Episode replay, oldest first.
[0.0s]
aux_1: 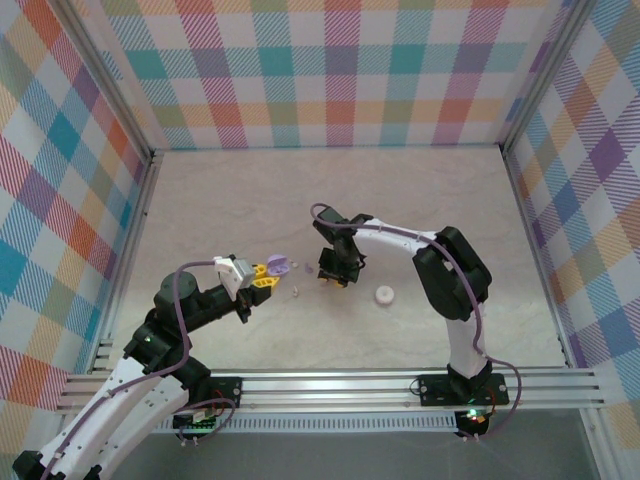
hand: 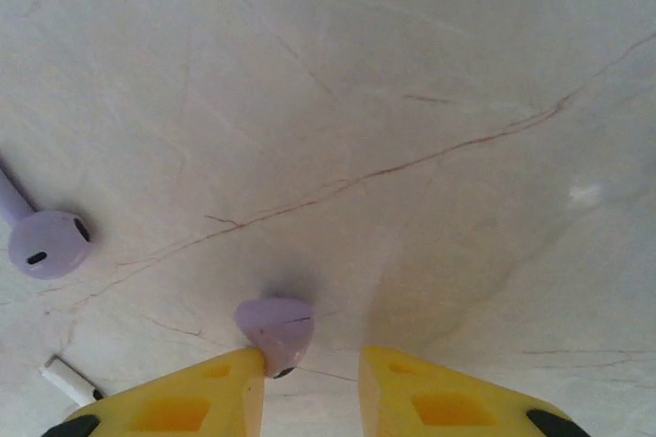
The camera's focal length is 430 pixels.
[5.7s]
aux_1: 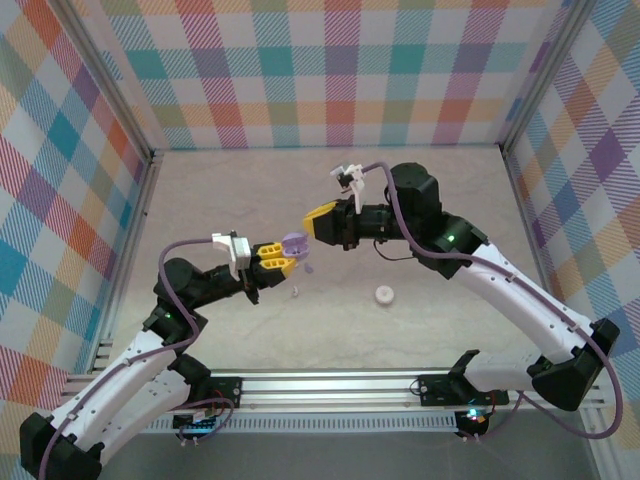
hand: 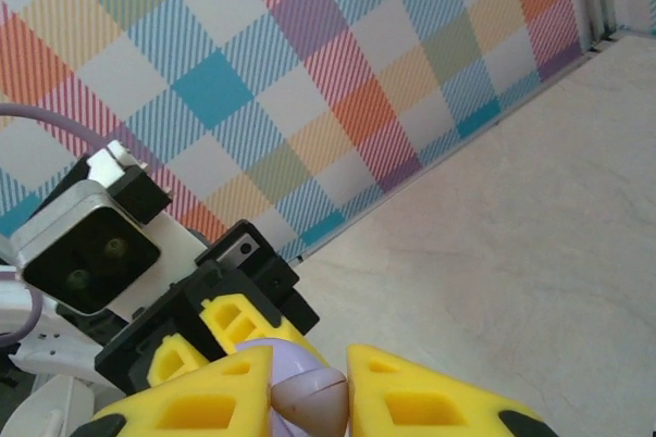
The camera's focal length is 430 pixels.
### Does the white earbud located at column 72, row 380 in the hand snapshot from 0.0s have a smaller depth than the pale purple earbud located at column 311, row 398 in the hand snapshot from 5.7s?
No

